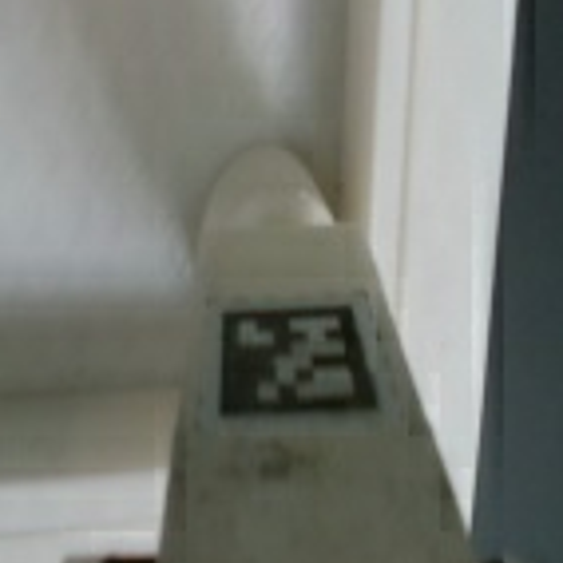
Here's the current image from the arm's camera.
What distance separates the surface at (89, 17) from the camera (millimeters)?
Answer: approx. 140 mm
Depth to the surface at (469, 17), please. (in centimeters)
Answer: approx. 12.7 cm
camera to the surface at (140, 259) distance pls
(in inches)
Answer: approx. 6.0 in
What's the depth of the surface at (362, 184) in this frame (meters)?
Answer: approx. 0.138 m
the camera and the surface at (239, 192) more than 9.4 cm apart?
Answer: yep
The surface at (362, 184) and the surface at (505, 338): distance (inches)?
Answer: approx. 2.5 in
